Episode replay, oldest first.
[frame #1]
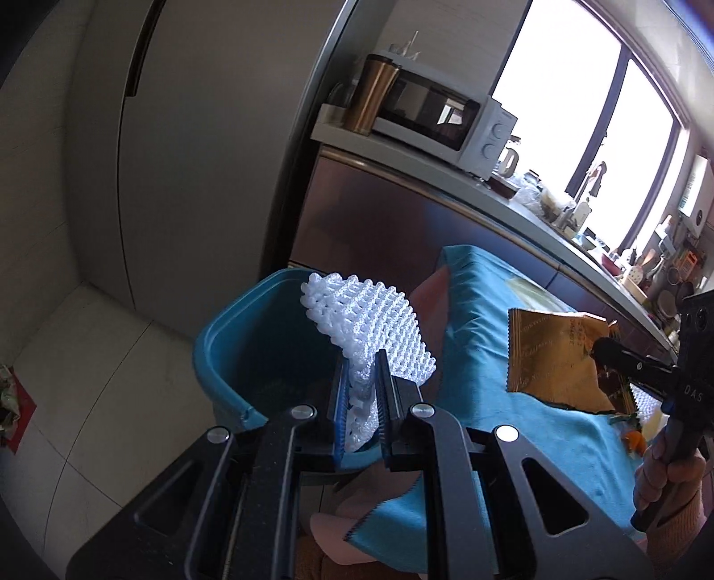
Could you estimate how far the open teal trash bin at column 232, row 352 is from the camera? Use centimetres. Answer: 25.9
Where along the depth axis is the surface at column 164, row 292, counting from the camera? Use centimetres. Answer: 70.1
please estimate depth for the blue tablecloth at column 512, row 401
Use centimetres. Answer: 19.7
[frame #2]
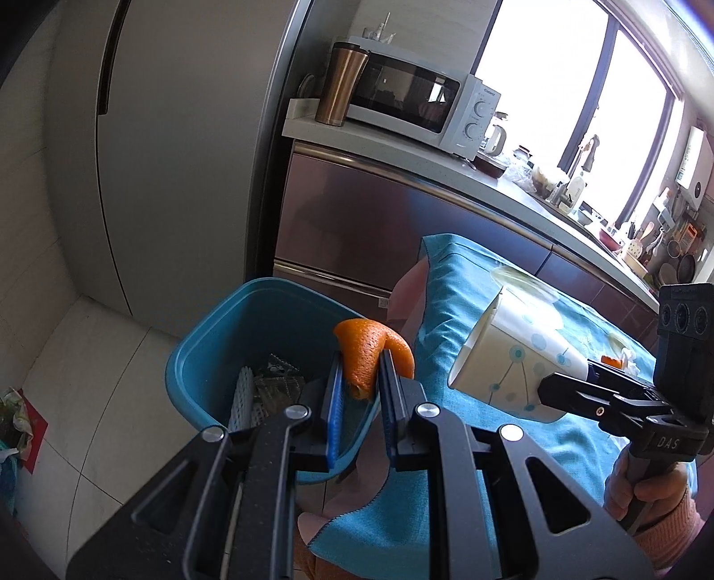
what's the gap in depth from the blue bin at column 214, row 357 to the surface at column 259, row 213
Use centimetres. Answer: 31.6
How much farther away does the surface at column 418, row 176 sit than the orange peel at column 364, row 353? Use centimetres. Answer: 44.4
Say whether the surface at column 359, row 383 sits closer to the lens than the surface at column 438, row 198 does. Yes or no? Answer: yes
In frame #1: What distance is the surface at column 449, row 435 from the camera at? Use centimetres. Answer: 6.9
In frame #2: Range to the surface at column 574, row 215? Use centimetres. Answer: 106.0
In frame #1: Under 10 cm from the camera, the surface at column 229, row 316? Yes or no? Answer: no
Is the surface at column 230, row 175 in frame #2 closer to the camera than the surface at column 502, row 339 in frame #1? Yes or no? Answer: no
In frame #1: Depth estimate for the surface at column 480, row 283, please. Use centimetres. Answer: 35.2
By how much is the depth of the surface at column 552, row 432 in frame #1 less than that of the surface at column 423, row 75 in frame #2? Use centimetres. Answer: 35.7
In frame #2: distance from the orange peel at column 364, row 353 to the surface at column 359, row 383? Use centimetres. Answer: 1.4
